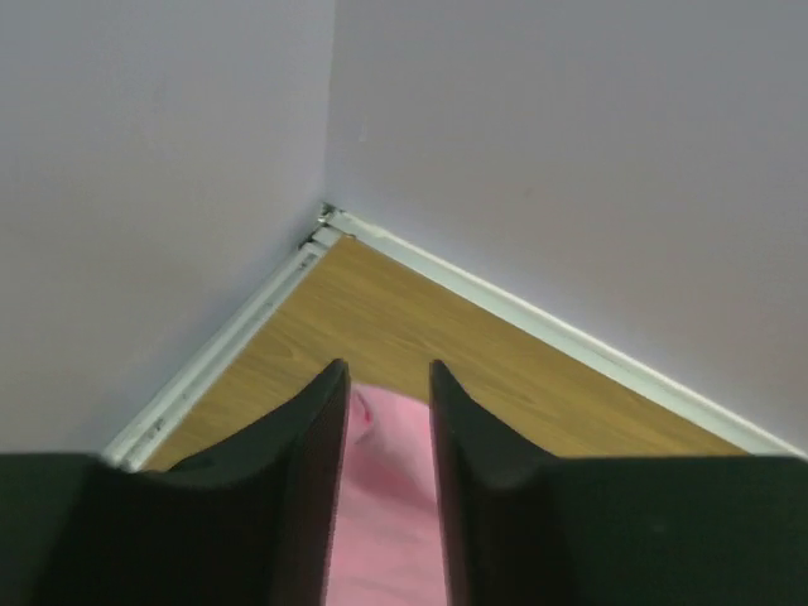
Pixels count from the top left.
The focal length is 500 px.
Q: would 6.8cm of forward travel leave the gripper short of the pink cloth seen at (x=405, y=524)
A: no
Q: Give the horizontal offset in the image from the fingertips to the pink cloth. Tell me briefly.
A: 0.5cm to the right, more or less.
